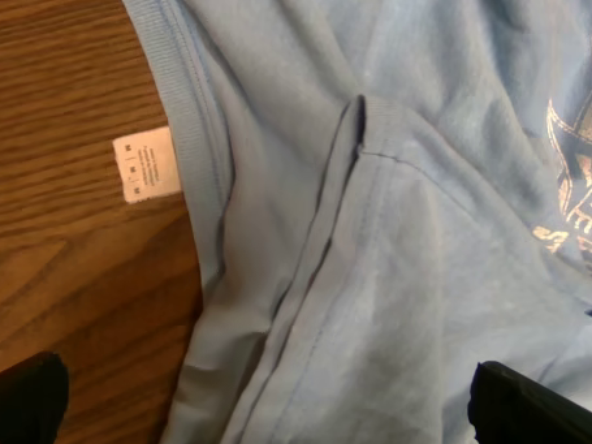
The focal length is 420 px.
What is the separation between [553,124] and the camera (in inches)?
6.88

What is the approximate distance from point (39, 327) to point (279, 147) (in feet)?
0.384

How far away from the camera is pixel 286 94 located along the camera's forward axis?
0.168m

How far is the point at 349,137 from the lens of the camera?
0.554ft

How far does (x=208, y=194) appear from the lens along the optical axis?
6.48 inches

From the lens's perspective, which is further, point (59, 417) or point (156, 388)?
point (156, 388)

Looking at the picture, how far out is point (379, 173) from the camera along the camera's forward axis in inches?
6.67

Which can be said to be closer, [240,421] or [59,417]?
[59,417]

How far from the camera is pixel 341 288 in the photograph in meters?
0.166

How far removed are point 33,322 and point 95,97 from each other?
92 millimetres

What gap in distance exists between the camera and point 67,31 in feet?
0.532

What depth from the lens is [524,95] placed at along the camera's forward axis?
0.572 ft

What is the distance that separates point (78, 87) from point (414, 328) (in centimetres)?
16.1

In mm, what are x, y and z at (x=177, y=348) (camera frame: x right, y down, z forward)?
(-46, 49, 162)

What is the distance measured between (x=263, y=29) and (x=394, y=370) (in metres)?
0.143

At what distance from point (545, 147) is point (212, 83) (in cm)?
13.5

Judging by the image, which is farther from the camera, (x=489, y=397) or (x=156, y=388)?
(x=156, y=388)

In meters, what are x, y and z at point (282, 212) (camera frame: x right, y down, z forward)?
(-0.005, -0.003, 0.166)

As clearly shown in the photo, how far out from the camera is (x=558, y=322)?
6.80 inches

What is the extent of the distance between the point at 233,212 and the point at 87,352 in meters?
0.079

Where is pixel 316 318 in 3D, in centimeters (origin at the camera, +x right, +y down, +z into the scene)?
(0.8, 3.7, 16.4)
